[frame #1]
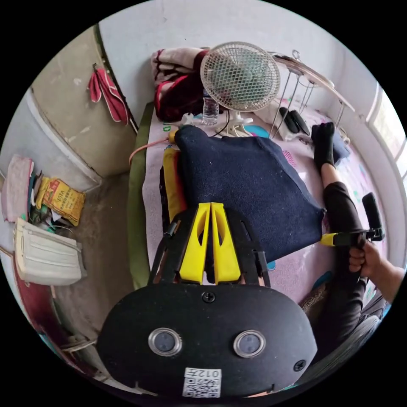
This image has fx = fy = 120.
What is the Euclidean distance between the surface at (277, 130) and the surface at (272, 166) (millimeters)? They're about 440 mm apart.
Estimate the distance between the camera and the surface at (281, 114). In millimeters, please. Around 408 mm.
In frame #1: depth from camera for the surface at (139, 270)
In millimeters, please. 267 mm or so.
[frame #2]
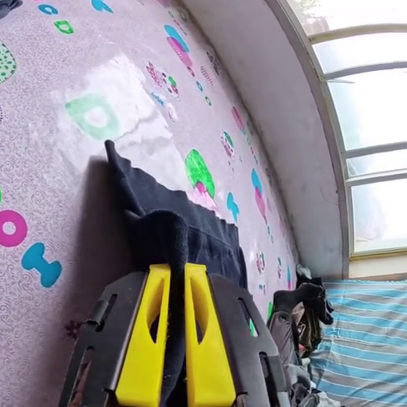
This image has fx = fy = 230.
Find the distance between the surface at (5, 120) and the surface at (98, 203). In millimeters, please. The distance is about 158 mm.
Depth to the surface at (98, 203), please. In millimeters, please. That's 272 mm.
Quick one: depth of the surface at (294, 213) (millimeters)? The depth is 1572 mm.
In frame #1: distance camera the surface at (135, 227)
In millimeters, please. Looks like 314 mm.
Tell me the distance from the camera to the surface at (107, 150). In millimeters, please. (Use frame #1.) 999 mm.
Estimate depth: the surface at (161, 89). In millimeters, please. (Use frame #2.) Depth: 512 mm.
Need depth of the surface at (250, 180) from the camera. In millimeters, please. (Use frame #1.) Somewhere near 210 mm.
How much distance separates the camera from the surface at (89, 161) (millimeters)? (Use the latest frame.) It's 279 mm away.
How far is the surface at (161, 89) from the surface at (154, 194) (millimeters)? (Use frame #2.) Estimated: 304 mm.
